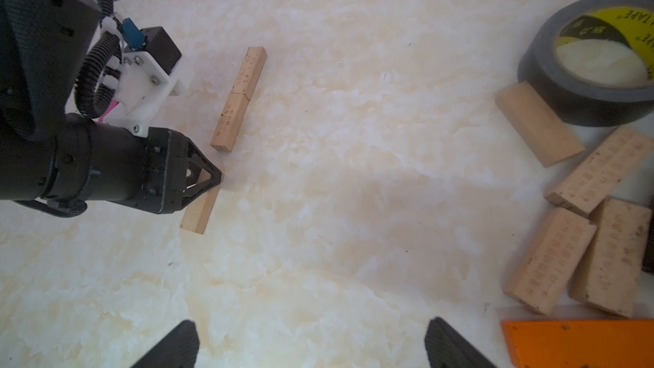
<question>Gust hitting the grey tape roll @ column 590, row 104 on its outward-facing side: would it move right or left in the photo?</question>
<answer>left</answer>
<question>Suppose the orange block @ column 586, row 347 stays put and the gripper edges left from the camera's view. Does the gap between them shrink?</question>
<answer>no</answer>
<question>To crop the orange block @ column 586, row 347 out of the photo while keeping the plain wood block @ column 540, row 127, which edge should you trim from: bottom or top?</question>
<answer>bottom</answer>
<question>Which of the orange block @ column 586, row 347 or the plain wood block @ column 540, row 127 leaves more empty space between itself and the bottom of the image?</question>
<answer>the plain wood block</answer>
